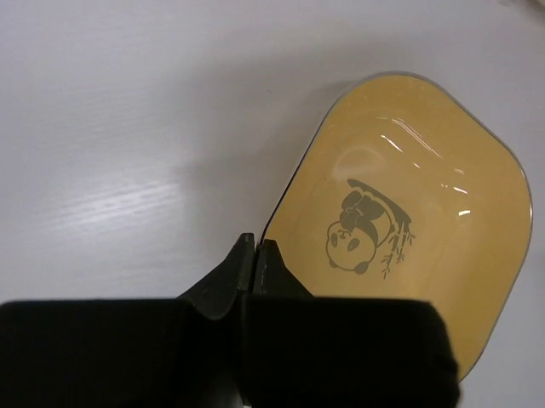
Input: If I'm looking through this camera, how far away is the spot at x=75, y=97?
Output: 194 millimeters
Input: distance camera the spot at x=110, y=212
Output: 208 millimeters
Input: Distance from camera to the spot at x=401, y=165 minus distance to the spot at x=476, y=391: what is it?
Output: -79 millimeters
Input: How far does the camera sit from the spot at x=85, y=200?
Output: 204 millimeters
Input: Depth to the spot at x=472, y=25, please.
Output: 226 millimeters
